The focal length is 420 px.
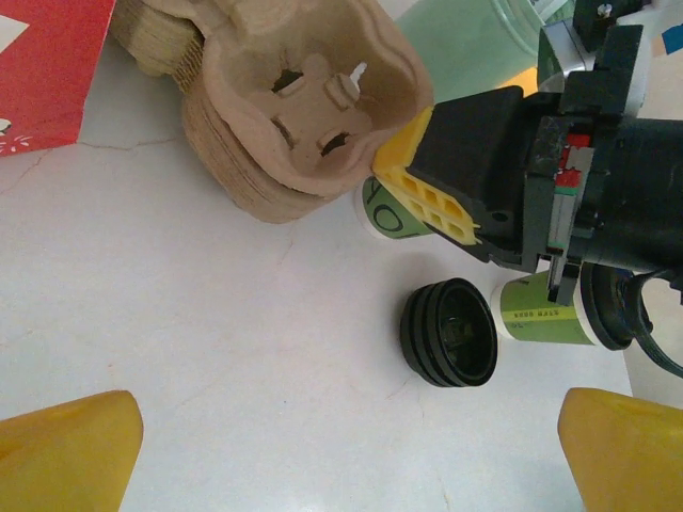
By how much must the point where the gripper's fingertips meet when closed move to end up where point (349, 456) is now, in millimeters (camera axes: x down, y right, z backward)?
(115, 4, -218)

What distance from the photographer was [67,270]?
0.230 m

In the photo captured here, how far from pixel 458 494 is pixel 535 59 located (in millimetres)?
375

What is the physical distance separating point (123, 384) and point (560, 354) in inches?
19.26

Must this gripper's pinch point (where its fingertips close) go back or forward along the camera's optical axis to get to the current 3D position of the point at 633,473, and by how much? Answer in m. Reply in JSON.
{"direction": "back", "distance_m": 0.022}

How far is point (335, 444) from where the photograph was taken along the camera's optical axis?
0.307 metres

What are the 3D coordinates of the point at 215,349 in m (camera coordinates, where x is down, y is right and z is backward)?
(0.060, -0.082, -0.269)

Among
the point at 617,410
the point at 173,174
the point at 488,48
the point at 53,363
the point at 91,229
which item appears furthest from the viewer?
the point at 488,48

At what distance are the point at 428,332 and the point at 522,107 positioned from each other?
201 mm

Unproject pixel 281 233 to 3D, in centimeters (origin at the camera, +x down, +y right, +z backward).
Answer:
(-1.7, -4.6, -31.6)

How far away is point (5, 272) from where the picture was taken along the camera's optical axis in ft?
0.702

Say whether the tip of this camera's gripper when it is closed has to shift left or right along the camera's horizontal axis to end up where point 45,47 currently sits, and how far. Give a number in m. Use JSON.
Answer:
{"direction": "left", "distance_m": 0.107}

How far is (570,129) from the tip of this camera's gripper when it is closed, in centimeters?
11.0

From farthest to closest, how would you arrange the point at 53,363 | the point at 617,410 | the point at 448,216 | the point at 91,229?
the point at 91,229, the point at 53,363, the point at 448,216, the point at 617,410

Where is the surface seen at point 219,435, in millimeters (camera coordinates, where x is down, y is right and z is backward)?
(113, -77, -260)

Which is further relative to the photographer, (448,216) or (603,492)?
(448,216)

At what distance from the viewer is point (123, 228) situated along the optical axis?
0.251 meters

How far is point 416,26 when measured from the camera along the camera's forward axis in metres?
0.358

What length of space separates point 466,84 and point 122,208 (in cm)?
29.2

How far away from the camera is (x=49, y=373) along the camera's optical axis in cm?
21.6

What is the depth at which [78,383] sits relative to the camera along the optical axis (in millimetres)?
223

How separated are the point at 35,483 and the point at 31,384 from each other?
18.5 cm

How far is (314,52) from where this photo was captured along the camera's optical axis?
0.834 feet

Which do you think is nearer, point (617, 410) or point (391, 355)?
point (617, 410)

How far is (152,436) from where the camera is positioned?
0.238 metres

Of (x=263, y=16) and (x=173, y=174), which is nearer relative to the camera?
(x=263, y=16)

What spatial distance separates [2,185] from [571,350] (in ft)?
1.947
